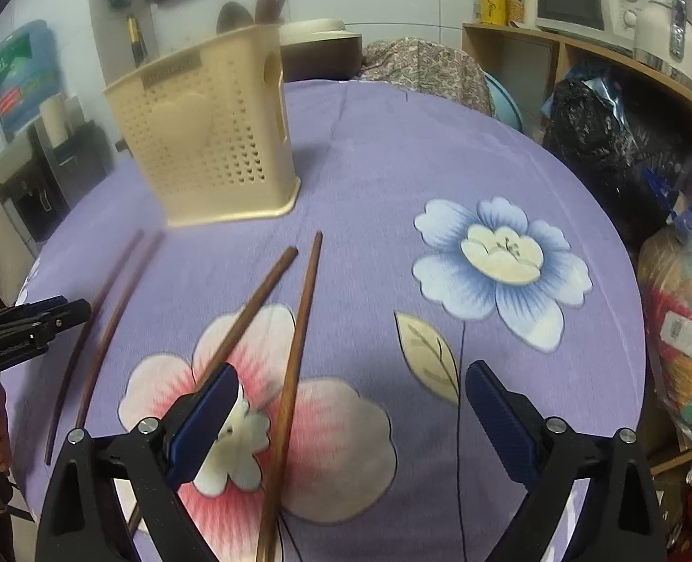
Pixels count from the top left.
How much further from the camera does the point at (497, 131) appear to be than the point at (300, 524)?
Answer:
Measured from the camera, the point at (497, 131) sits behind the point at (300, 524) by 0.230 m.
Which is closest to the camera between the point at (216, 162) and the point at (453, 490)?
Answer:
Comparing how far the point at (216, 162) and the point at (453, 490) are from the camera, the nearer is the point at (453, 490).
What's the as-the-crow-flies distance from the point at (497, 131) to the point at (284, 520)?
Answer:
The actual distance between the point at (497, 131) and the point at (284, 520) is close to 0.452 m.
